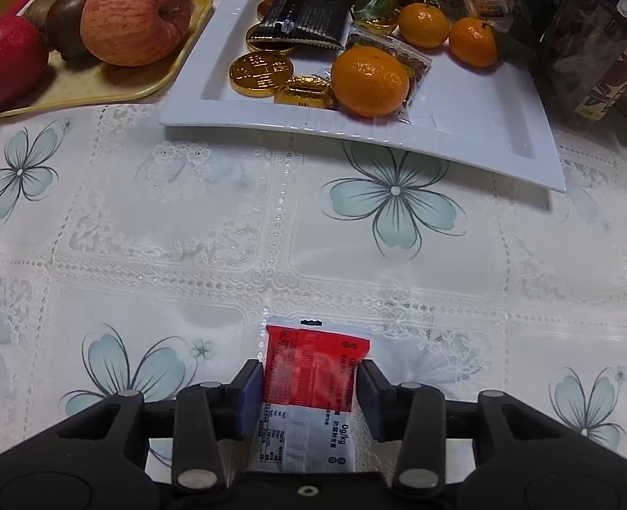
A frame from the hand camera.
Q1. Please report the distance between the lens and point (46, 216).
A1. 18.8 cm.

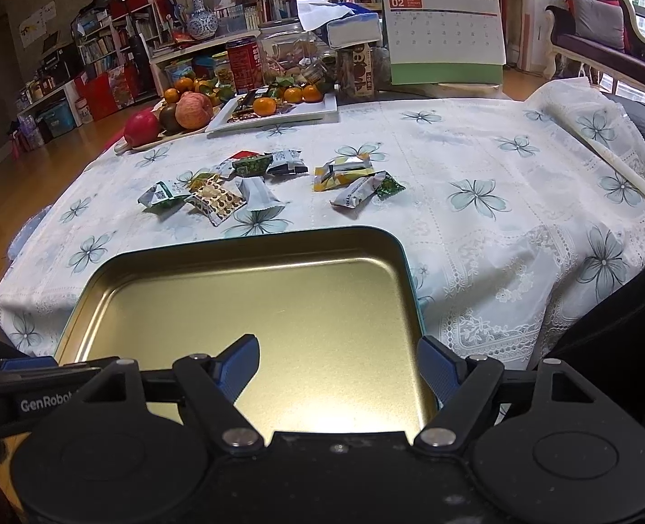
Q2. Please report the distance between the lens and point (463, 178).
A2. 38.2 cm.

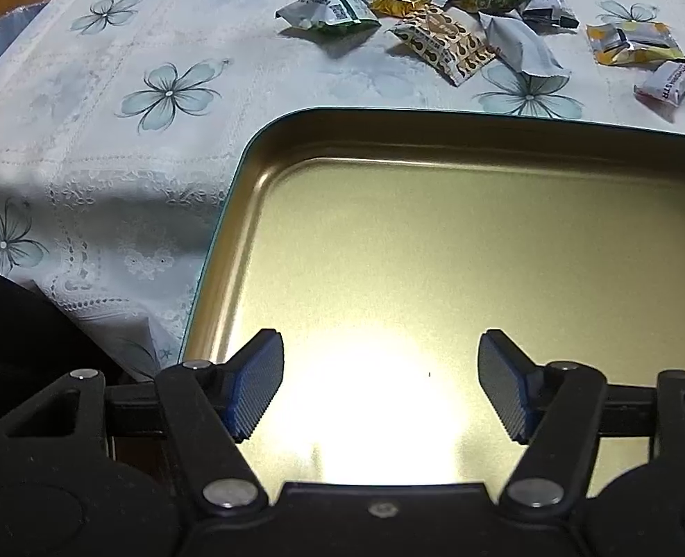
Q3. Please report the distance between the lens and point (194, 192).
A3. 29.3 cm.

